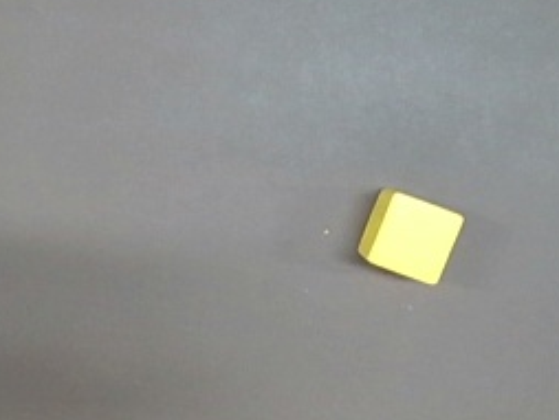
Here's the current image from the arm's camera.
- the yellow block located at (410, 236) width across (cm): 6
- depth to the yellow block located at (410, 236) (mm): 561
